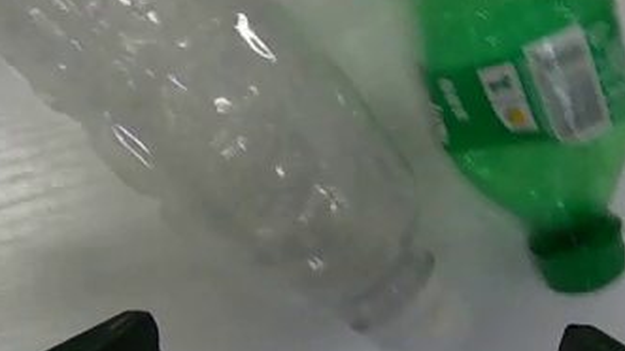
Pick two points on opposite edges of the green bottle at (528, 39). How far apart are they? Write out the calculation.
True size ≈ 5.8 cm
Edge pixels: (425, 72), (615, 12)
Size in the image = √((615 − 425)² + (72 − 12)²) = 199 px
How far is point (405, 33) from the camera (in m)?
0.25
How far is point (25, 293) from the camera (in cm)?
22.0
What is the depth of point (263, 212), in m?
0.24
